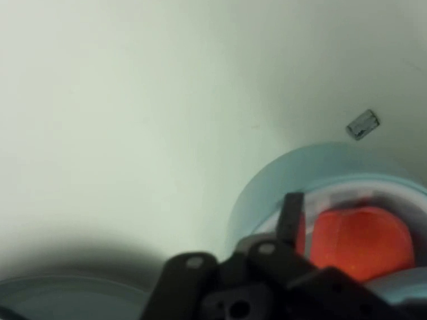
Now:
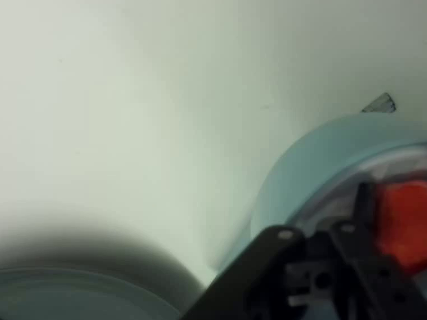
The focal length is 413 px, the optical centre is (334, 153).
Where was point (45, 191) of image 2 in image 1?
[62, 208]
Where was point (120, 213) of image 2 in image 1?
[127, 226]
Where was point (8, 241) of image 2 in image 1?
[32, 252]
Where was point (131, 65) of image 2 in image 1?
[131, 94]
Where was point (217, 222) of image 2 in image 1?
[216, 232]
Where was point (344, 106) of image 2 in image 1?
[329, 123]
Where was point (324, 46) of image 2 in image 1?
[307, 69]
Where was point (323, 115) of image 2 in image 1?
[309, 132]
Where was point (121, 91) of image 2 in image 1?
[124, 118]
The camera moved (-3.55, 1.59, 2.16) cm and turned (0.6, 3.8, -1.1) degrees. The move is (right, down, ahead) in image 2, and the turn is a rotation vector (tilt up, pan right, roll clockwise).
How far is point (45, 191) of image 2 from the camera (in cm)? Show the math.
Same point in image 1: (62, 208)
Lens distortion: small
With the camera's turn undone = (62, 208) rotated by (-0.6, -3.8, 1.1) degrees = (19, 209)
Shift in x = 19 - 45 = -26 px
Pixels from centre = 19 - 334 = -315 px
Depth = (focal length · move right - pixels from centre · move ahead) / shift = (413 · (-3.55) - (-315) · 2.16) / (-26) = (-1466.15 - (-680.4)) / (-26) = -785.75 / (-26) = 30.2 cm
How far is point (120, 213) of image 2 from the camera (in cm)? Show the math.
Same point in image 1: (127, 226)
Lens distortion: small
With the camera's turn undone = (127, 226) rotated by (-0.6, -3.8, 1.1) degrees = (90, 229)
Shift in x = 90 - 120 = -30 px
Pixels from centre = 90 - 334 = -244 px
Depth = (focal length · move right - pixels from centre · move ahead) / shift = (413 · (-3.55) - (-244) · 2.16) / (-30) = (-1466.15 - (-527.04)) / (-30) = -939.11 / (-30) = 31.3 cm
